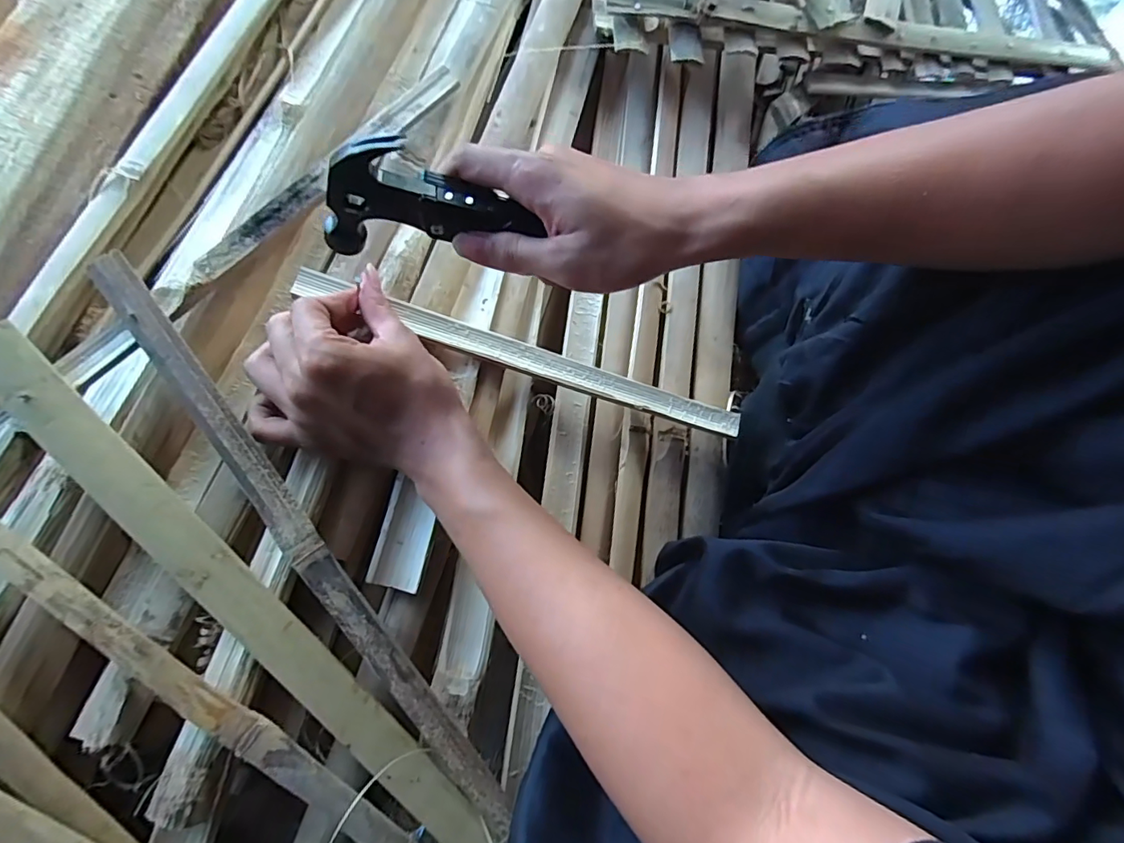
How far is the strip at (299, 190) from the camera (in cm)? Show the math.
Edges: (161, 308), (453, 75)
Physical size ≈ 24.0 cm
Size in pixels = √((453 - 161)² + (308 - 75)²) = 374 px
Focal length ≈ 520 px
Depth = focal length × physical size / size in pixels = 520 × 24.0 / 374 = 33.4 cm
